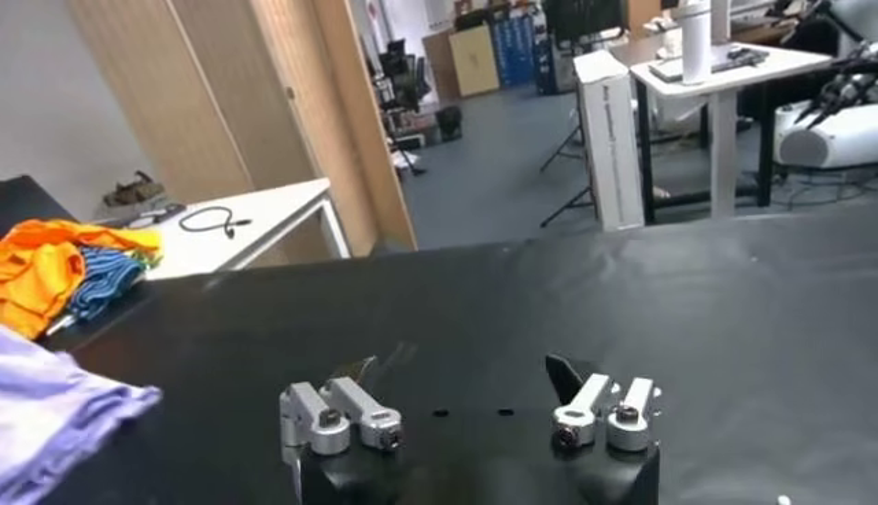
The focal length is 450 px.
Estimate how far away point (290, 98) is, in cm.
201.7
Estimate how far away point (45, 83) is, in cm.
309.7
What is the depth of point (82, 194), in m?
3.236
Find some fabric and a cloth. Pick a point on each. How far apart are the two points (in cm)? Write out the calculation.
Fabric: pixel (114, 269), depth ≈ 88.4 cm
Cloth: pixel (65, 405), depth ≈ 47.6 cm
Difference across the image ≈ 28.1 cm
Depth difference = 88.4 - 47.6 = 40.8 cm
Total distance = √(difference across the image² + depth difference²) = √(28.1² + 40.8²) = 49.5 cm
